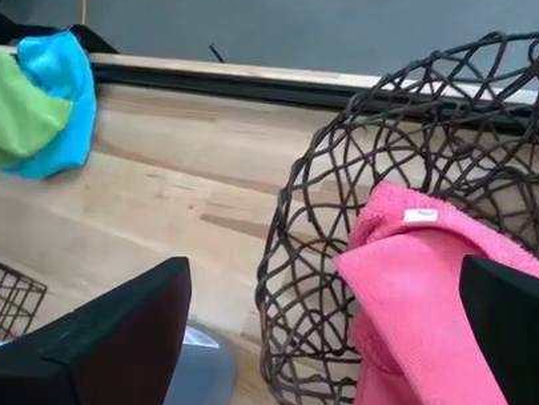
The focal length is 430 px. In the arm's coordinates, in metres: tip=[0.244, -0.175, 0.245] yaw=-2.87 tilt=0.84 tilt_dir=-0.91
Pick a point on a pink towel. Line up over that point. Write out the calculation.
Pink towel: pixel (429, 392)
Going straight down, the gripper lands at: (420, 338)
Gap right in the image ≈ 0.001 m
Gap up in the image ≈ -0.028 m
Image right, in the arm's axes = (cos(yaw), sin(yaw)) = (cos(-2.87), sin(-2.87)) = (-0.963, -0.268)
Image up, in the arm's axes = (-sin(yaw), cos(yaw)) = (0.268, -0.963)
Move = gap right × image right + gap up × image up = 0.001 × (-0.963, -0.268) + (-0.028) × (0.268, -0.963) = (-0.008, 0.027) m
Goal = tip + move = (0.244, -0.175) + (-0.008, 0.027) = (0.236, -0.148) m
Distance to move = √((-0.008)² + 0.027²) = 0.028 m
Lined up already (within 0.02 m)? 0.028 ≥ 0.02, so no
